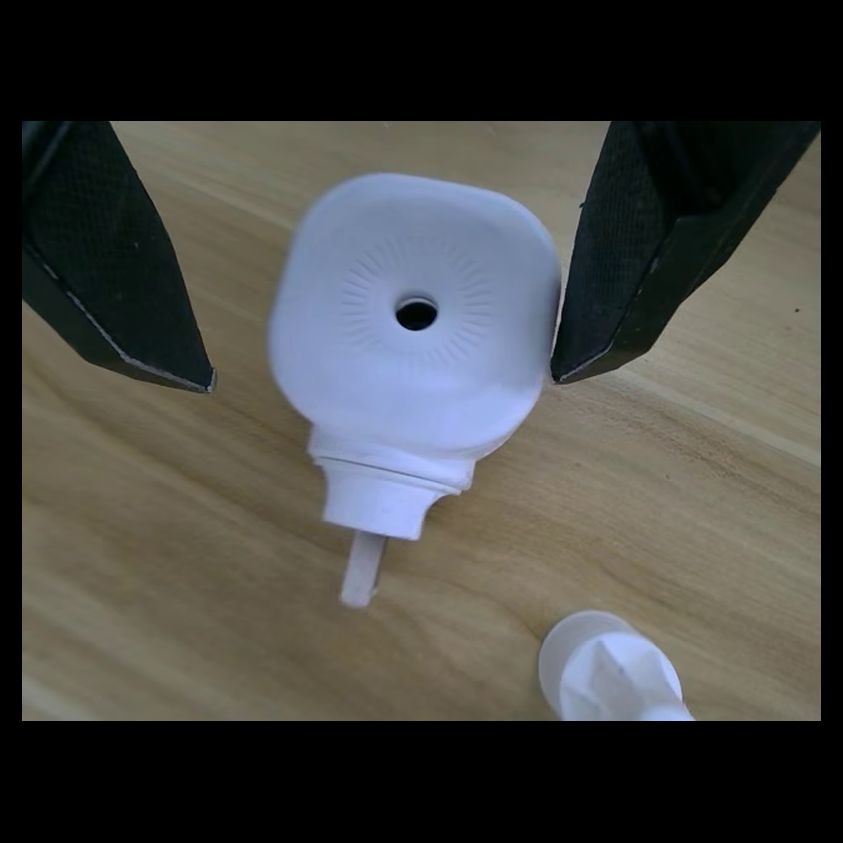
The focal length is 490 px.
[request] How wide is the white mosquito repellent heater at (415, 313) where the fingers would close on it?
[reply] That'd be about 4.8 centimeters.
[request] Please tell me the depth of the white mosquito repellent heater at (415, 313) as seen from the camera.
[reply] About 9.1 centimeters.
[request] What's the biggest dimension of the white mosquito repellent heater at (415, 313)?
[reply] Around 7.9 centimeters, longest side.
